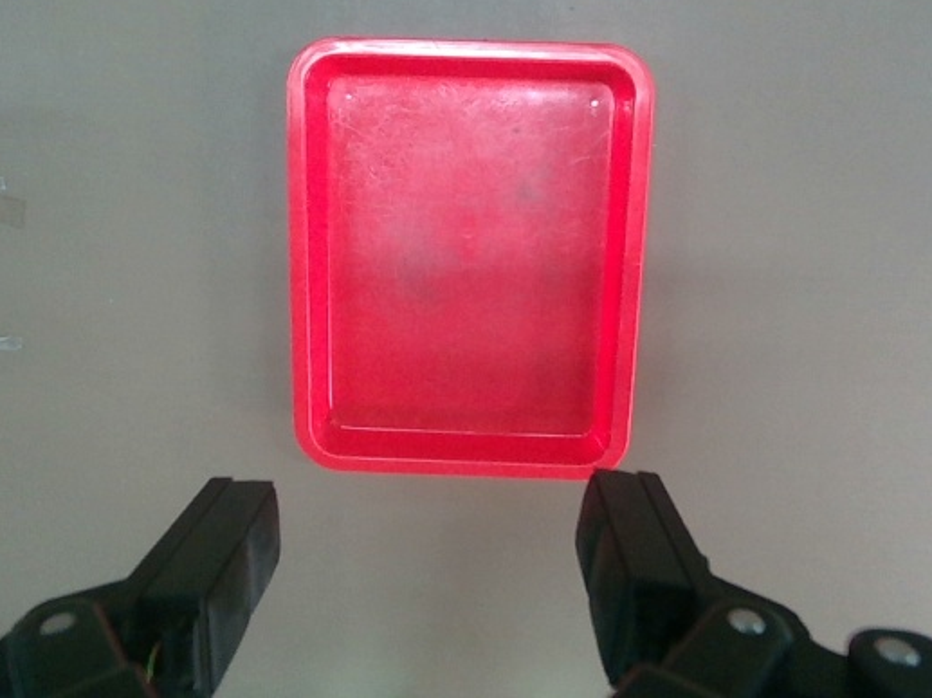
Q: How much is the width of the red plastic tray, in centimetres? Just the number.
A: 26.2
Q: how far away is the red plastic tray from the camera in this shot
Answer in centimetres. Just the number.
A: 54.0
